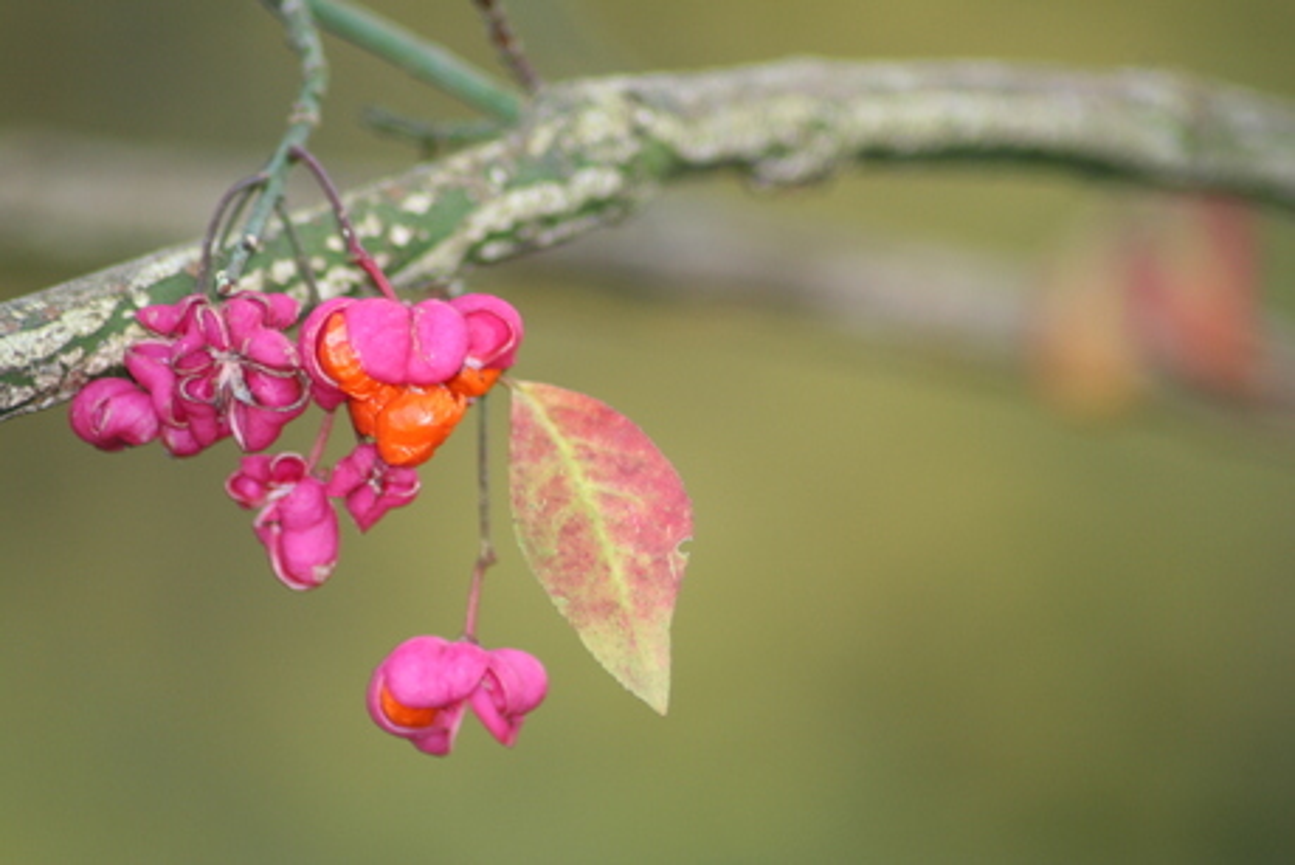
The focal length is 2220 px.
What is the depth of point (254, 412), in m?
0.17
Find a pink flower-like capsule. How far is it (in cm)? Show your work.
Location: (454, 688)
Opposite edges: (370, 697), (547, 686)
Apparent span = √((547 - 370)² + (697 - 686)²) = 177 px
Physical span ≈ 1.4 cm
Distance from the camera = focal length · physical span / apparent span = 2220 · 1.4 / 177 = 17.6 cm
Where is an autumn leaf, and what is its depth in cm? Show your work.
Location: (601, 528)
Opposite edges: (547, 384), (662, 714)
Apparent span = √((662 - 547)² + (714 - 384)²) = 349 px
Physical span ≈ 2.7 cm
Distance from the camera = focal length · physical span / apparent span = 2220 · 2.7 / 349 = 17.2 cm
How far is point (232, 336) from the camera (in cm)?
16.6
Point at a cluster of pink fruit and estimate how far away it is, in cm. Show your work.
Location: (302, 494)
Opposite edges: (201, 297), (527, 708)
Apparent span = √((527 - 201)² + (708 - 297)²) = 525 px
Physical span ≈ 4.0 cm
Distance from the camera = focal length · physical span / apparent span = 2220 · 4.0 / 525 = 16.9 cm
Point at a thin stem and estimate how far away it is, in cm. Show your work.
Location: (482, 519)
Opposite edges: (474, 641), (485, 398)
Apparent span = √((485 - 474)² + (641 - 398)²) = 243 px
Physical span ≈ 2.0 cm
Distance from the camera = focal length · physical span / apparent span = 2220 · 2.0 / 243 = 18.3 cm
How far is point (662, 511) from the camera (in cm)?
17.4
